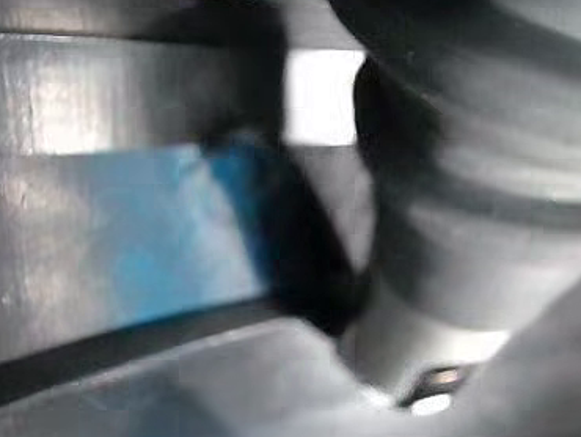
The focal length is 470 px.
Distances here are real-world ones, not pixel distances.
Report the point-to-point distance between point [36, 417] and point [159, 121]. Roughly 0.066 m.
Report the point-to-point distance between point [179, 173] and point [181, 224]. Roughly 0.012 m.
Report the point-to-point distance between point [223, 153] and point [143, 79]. Roughly 0.021 m.
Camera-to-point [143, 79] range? Roughly 0.094 m.
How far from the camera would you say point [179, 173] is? Roughly 0.102 m.
